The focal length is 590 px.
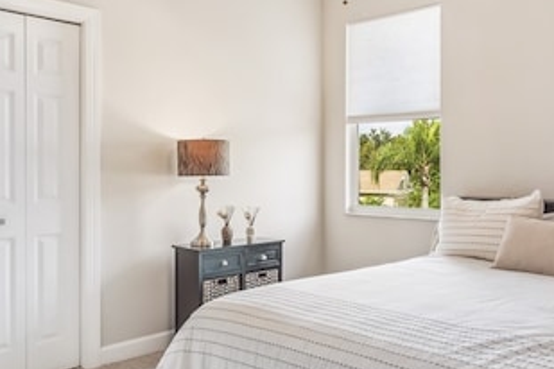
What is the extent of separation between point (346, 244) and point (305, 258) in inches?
14.5

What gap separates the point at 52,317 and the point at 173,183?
3.55 feet

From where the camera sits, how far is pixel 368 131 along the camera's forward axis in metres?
4.80

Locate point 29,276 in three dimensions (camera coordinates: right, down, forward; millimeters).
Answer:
(-1380, 518, 3534)

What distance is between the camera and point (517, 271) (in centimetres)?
287

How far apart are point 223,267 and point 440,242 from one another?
1.39m

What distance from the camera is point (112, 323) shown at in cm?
381

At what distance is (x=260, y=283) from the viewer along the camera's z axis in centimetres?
412

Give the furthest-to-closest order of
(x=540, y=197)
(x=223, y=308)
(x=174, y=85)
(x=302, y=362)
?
(x=174, y=85), (x=540, y=197), (x=223, y=308), (x=302, y=362)

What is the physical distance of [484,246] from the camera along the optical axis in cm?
320

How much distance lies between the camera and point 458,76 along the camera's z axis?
4.06m

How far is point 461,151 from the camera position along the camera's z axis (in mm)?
4051

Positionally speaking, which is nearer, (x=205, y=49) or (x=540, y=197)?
(x=540, y=197)

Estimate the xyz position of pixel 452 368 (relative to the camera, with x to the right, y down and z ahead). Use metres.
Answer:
(0.47, 0.49, 1.54)

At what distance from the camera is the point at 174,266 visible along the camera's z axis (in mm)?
4079

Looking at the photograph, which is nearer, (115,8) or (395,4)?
(115,8)

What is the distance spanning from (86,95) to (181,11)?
3.08ft

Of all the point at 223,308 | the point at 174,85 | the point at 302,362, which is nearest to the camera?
the point at 302,362

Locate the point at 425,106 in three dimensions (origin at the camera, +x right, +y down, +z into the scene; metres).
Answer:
(1.13, -0.59, 4.33)

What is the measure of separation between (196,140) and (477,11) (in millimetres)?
2113

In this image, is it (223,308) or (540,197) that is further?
(540,197)

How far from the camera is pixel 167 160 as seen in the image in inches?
159

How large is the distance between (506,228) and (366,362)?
1.72m
